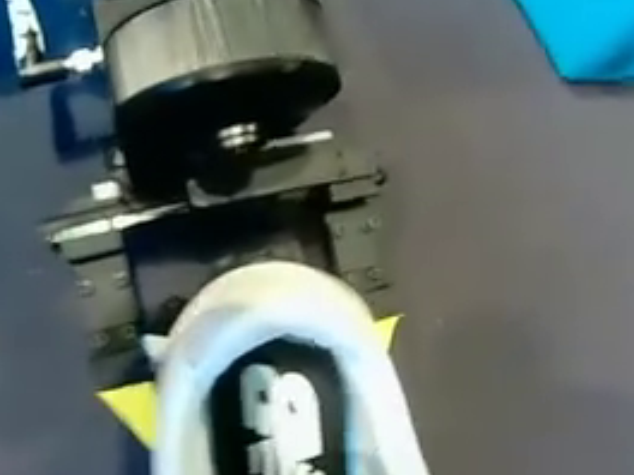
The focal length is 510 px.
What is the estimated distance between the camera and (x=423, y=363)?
252 mm

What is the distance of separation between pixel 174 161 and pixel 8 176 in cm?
13.4

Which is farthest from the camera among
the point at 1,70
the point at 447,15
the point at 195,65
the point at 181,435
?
the point at 447,15

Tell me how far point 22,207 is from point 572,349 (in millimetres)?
321

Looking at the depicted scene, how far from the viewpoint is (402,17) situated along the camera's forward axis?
1.024ft

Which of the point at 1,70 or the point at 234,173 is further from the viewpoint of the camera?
the point at 1,70

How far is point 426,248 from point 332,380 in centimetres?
10.6

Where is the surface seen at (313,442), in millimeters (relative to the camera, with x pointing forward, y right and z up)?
(188, 0, -80)

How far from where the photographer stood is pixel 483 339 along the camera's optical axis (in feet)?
0.87

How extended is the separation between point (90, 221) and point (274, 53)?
0.324 ft

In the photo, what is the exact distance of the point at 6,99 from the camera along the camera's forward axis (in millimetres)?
238

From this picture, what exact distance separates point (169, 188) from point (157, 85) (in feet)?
0.24

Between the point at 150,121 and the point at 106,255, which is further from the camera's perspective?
the point at 106,255

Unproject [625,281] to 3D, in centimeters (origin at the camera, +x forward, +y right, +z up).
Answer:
(30.4, 21.6, -2.0)

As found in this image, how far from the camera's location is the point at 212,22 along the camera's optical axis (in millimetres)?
117

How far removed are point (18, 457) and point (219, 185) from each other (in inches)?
6.28

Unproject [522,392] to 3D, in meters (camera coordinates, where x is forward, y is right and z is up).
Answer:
(0.262, 0.120, -0.082)

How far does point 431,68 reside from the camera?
0.30 metres

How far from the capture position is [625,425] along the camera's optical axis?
0.911 feet

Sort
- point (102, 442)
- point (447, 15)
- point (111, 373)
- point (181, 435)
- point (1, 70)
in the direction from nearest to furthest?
1. point (181, 435)
2. point (111, 373)
3. point (102, 442)
4. point (1, 70)
5. point (447, 15)

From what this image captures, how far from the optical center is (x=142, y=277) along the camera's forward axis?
0.23m

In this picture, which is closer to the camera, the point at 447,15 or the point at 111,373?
the point at 111,373

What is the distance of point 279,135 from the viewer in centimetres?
18.7
